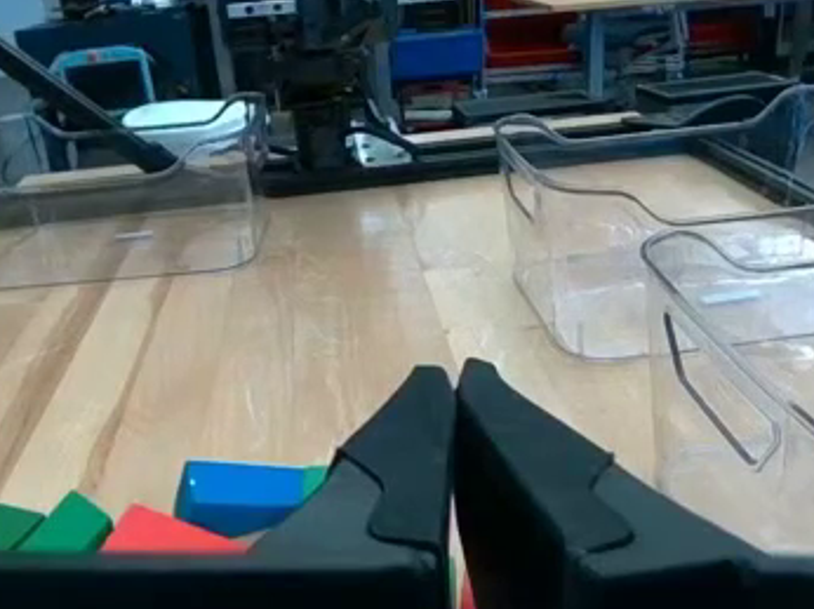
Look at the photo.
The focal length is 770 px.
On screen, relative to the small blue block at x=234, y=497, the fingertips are higher.
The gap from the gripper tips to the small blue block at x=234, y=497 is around 242 millimeters.
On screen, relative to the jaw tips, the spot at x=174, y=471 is lower.
